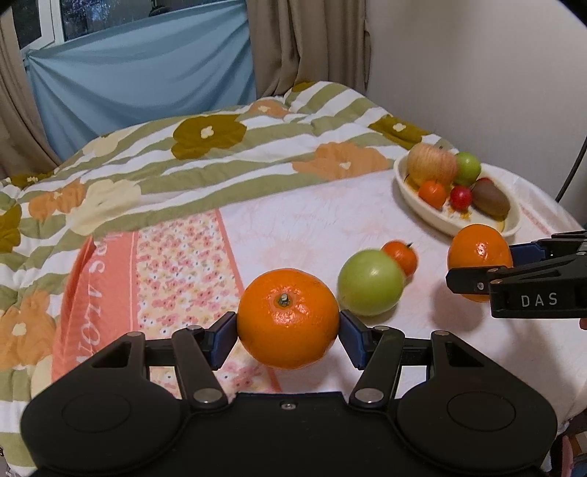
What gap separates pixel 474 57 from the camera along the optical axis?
654 mm

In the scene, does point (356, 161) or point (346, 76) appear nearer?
point (356, 161)

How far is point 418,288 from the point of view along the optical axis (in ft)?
0.790

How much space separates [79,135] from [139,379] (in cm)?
154.7

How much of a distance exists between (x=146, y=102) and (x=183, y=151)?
25.41 inches

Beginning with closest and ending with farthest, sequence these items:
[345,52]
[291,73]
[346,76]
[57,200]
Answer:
[57,200], [291,73], [345,52], [346,76]

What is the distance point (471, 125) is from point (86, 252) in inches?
49.82

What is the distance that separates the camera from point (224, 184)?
0.677m

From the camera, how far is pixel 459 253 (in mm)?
178

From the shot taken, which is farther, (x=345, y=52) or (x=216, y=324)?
(x=345, y=52)

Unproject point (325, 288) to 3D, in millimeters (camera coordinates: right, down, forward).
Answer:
(19, 18, 142)

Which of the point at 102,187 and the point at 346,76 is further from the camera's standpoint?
the point at 346,76

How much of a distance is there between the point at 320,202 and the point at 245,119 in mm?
658

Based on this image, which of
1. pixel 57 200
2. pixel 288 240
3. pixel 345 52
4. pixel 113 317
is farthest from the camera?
pixel 345 52

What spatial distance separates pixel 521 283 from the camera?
99 mm

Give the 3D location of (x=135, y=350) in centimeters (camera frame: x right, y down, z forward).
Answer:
(-5.3, 3.3, 8.0)

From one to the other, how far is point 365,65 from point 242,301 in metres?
1.557

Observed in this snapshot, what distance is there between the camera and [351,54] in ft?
3.783

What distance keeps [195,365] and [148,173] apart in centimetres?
80.4

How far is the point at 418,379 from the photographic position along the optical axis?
18.0cm

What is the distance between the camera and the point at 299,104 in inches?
42.32

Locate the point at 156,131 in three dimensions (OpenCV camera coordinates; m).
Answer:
(-0.488, -0.456, 0.857)

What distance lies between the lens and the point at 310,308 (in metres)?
0.130
